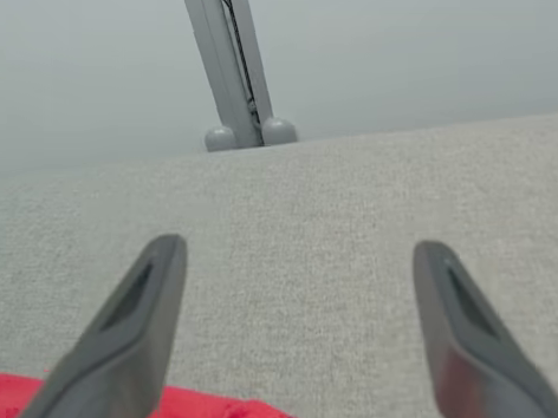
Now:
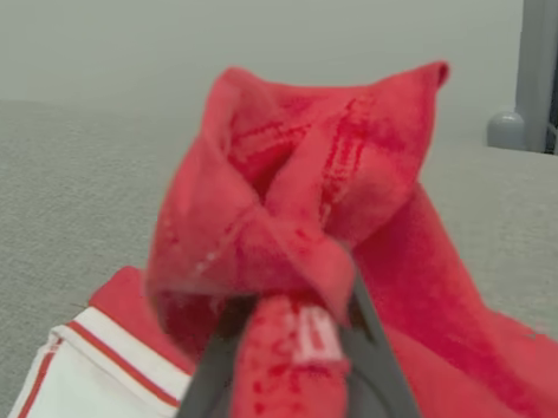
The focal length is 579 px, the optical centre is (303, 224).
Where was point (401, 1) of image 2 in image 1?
[91, 49]
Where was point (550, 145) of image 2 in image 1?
[260, 143]
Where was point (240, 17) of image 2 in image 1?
out of view
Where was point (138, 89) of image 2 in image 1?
out of view
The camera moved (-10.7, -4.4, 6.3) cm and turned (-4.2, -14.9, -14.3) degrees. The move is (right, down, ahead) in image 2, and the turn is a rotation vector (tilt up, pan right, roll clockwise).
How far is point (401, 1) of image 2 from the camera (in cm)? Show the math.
Same point in image 1: (91, 49)
Lens distortion: small
Without the rotation = (91, 49) rotated by (4.2, 14.9, 14.3) degrees = (298, -16)
Shift in x = 298 - 401 = -103 px
Pixels from centre = 298 - 303 = -5 px
Depth = (focal length * move right - pixels from centre * move ahead) / shift = (579 * (-10.7) - (-5) * 6.3) / (-103) = (-6195.3 - (-31.5)) / (-103) = -6163.8 / (-103) = 59.8 cm
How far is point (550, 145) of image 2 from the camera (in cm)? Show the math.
Same point in image 1: (260, 143)
Lens distortion: small
Without the rotation = (260, 143) rotated by (4.2, 14.9, 14.3) degrees = (439, 108)
Shift in x = 439 - 550 = -111 px
Pixels from centre = 439 - 303 = 136 px
Depth = (focal length * move right - pixels from centre * move ahead) / shift = (579 * (-10.7) - 136 * 6.3) / (-111) = (-6195.3 - 856.8) / (-111) = -7052.1 / (-111) = 63.5 cm
